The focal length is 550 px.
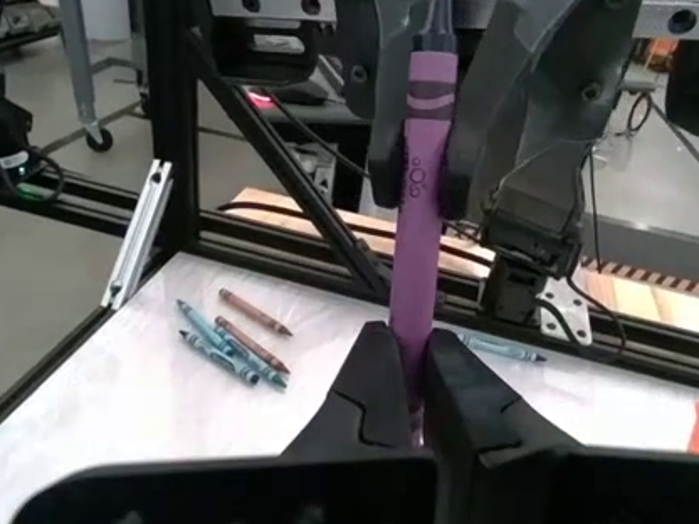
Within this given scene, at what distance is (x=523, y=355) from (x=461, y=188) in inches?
18.67

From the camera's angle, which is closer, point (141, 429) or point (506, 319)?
point (141, 429)

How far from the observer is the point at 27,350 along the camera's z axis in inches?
61.98

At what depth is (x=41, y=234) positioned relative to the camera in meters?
2.053

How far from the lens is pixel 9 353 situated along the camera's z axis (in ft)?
5.096

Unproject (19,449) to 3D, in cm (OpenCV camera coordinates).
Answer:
(-23.4, 13.3, 38.5)

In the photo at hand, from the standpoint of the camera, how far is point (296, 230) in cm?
65.0

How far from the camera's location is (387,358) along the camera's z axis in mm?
88

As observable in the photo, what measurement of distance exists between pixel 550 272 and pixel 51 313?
1.649 metres

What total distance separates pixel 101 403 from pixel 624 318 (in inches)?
20.92

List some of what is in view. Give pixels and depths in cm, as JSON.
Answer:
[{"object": "purple crayon", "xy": [412, 177], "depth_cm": 10.3}]

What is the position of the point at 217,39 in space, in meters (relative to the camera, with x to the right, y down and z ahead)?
(-0.046, -0.078, 0.189)

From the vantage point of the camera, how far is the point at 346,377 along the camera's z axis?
3.16 inches

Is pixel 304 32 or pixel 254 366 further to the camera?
pixel 254 366

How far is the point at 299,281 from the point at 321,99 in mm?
419

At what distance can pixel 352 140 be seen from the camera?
92.6 cm

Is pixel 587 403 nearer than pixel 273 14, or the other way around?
pixel 273 14

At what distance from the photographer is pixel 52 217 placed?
2.109 feet
